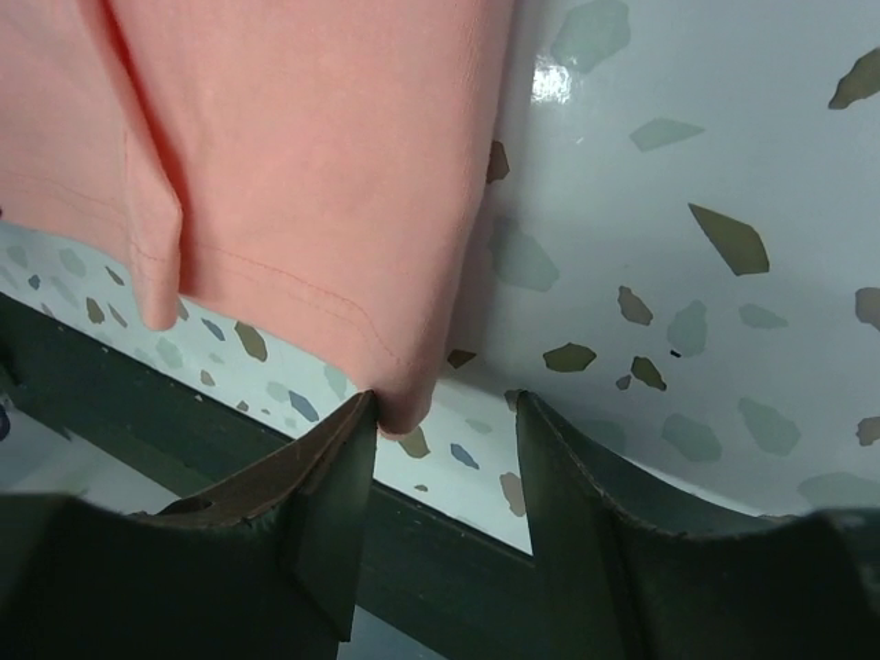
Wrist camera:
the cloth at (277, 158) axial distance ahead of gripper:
4.0 cm.
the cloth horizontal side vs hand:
Left.
